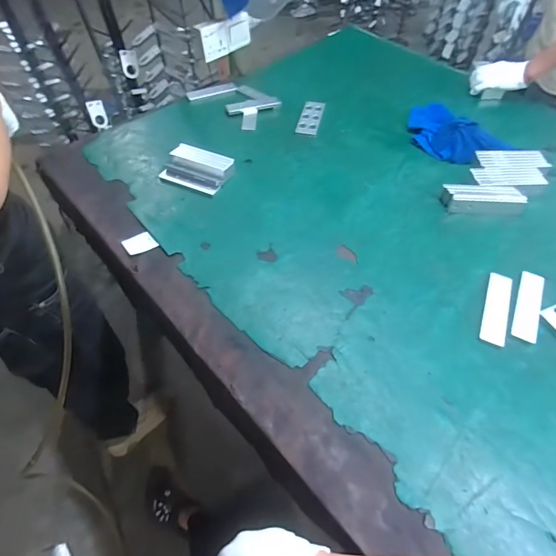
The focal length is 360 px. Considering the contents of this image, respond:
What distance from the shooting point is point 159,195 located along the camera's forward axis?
850 millimetres

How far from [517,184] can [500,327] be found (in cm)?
36.0

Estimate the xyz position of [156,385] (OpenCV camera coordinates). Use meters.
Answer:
(-0.433, 0.385, 1.272)

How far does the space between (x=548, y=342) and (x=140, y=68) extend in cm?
163.2

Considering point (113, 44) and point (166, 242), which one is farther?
point (113, 44)

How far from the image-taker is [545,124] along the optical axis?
3.185 feet

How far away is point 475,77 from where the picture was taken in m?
1.017

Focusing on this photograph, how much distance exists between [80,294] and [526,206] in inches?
37.65

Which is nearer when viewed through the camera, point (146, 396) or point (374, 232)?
point (374, 232)

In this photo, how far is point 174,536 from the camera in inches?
39.64

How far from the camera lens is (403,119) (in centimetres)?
101.0

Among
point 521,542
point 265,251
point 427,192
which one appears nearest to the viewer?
point 521,542

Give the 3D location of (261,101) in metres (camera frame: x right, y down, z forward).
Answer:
(-0.049, -0.519, 1.045)

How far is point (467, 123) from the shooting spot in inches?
36.70

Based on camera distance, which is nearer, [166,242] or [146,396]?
[166,242]

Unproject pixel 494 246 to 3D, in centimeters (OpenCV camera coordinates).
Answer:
(43.8, -6.5, 72.2)

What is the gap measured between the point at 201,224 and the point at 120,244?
0.171 metres

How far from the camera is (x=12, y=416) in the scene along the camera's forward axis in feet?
4.262

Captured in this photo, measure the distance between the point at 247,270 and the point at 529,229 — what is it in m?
0.594

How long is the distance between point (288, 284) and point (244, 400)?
23.9cm

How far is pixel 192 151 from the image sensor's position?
0.870m

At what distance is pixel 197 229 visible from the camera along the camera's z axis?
76.3cm

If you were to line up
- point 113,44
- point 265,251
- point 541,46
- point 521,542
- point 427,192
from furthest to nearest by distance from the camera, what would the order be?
point 113,44 → point 541,46 → point 427,192 → point 265,251 → point 521,542
